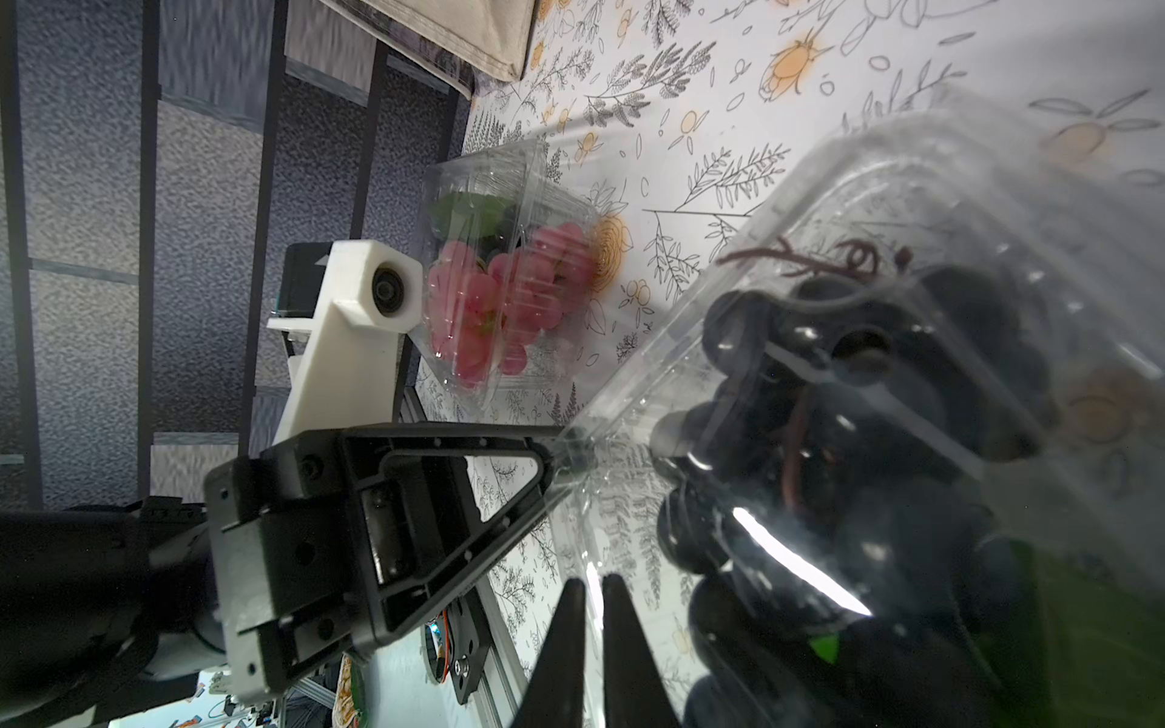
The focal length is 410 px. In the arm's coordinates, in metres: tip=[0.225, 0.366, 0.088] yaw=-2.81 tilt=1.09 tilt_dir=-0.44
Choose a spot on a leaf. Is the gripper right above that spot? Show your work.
Leaf: at (1065, 107)
Spot straight below the gripper: (775, 556)
Offset right in the image ≈ 0.082 m
Offset up in the image ≈ 0.106 m
Image right, in the arm's axes = (cos(yaw), sin(yaw)) = (cos(-2.81), sin(-2.81)) = (-0.946, -0.326)
Image up, in the arm's axes = (-sin(yaw), cos(yaw)) = (0.326, -0.946)
Move = offset right × image right + offset up × image up = 0.082 × (-0.946, -0.326) + 0.106 × (0.326, -0.946) = (-0.043, -0.127) m
Target = tip + move = (0.225, 0.366) + (-0.043, -0.127) = (0.182, 0.239) m
Distance to move = √((-0.043)² + (-0.127)²) = 0.134 m
Lined up (within 0.02 m)? 0.134 ≥ 0.02, so no
